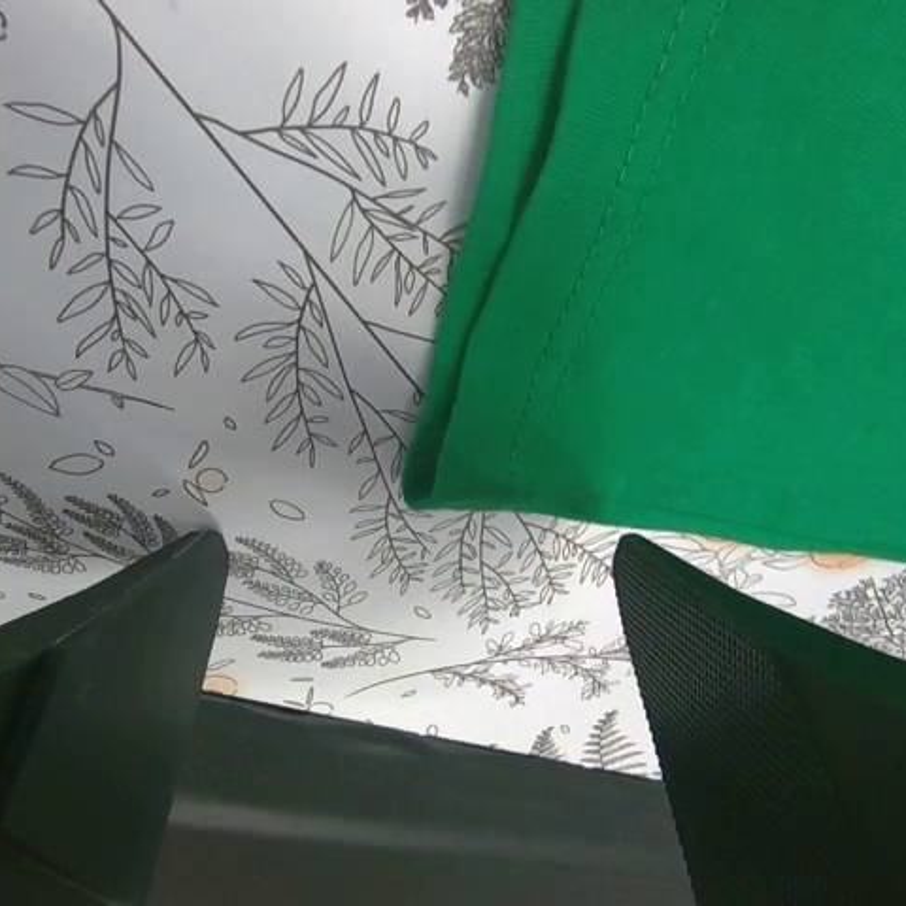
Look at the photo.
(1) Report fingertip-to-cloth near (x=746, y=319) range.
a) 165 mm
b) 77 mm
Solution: b
